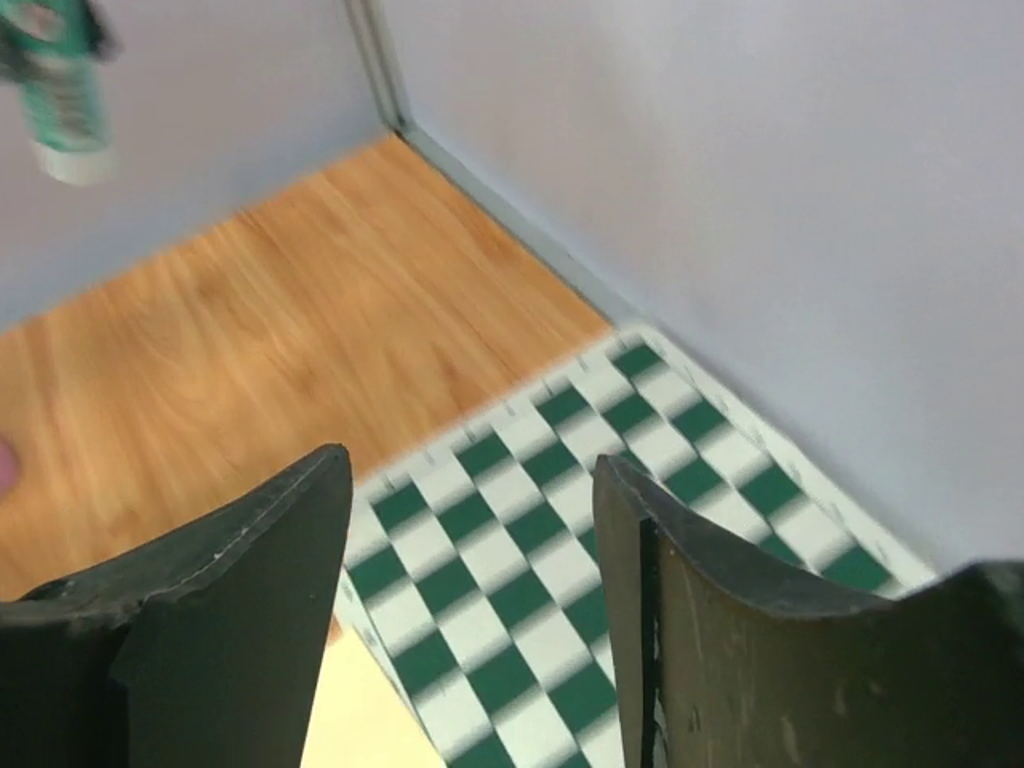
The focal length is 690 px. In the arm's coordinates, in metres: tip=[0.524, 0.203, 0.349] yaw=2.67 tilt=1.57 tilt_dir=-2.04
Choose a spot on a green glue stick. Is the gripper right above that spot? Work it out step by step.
Green glue stick: at (63, 104)
Spot straight below the gripper: (553, 766)
Gap right in the picture ≈ -0.115 m
Gap up in the picture ≈ 0.103 m
Picture right, in the arm's axes = (cos(yaw), sin(yaw)) = (cos(2.67), sin(2.67)) = (-0.891, 0.454)
Picture up, in the arm's axes = (-sin(yaw), cos(yaw)) = (-0.454, -0.891)
Move = gap right · picture right + gap up · picture up = -0.115 · (-0.891, 0.454) + 0.103 · (-0.454, -0.891) = (0.056, -0.144) m
Goal = tip + move = (0.524, 0.203) + (0.056, -0.144) = (0.580, 0.059) m
Distance to move = √(0.056² + (-0.144)²) = 0.155 m
Lined up (within 0.02 m)? 0.155 ≥ 0.02, so no
